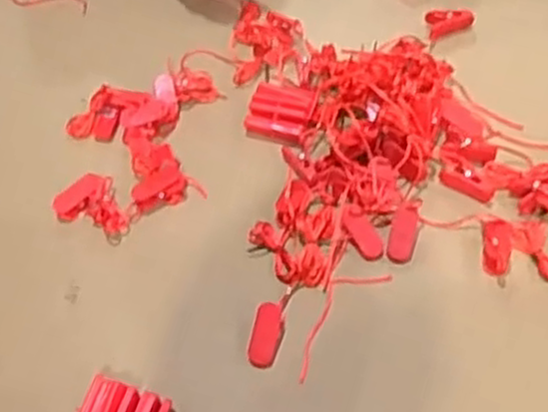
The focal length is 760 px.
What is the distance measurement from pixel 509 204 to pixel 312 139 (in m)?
0.184

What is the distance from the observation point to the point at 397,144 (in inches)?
27.15

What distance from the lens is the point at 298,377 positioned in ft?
1.973

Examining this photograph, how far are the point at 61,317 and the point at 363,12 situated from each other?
45.0 cm

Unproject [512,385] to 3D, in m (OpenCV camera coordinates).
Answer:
(0.183, 0.138, 0.594)

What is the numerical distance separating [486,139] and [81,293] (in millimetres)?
388

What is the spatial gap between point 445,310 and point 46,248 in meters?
0.351

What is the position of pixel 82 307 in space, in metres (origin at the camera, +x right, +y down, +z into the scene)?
(-0.163, 0.087, 0.642)

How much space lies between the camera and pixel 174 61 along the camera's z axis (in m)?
0.794

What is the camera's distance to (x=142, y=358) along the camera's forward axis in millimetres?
617

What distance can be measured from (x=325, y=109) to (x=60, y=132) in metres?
0.268

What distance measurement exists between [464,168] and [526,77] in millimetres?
141

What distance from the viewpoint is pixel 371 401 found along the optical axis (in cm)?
59.8

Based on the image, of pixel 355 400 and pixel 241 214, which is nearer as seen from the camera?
pixel 355 400

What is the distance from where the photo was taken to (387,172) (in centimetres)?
67.6

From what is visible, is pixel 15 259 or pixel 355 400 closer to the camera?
pixel 355 400

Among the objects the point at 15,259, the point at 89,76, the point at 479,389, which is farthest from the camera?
the point at 89,76

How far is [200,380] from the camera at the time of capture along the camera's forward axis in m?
0.606

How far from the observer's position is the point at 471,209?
67.4 centimetres

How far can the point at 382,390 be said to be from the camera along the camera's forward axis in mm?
602

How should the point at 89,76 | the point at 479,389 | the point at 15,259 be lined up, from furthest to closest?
the point at 89,76
the point at 15,259
the point at 479,389

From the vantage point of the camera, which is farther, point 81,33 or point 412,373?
point 81,33

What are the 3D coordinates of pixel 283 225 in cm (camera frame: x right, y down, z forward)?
(0.9, 1.7, 66.1)
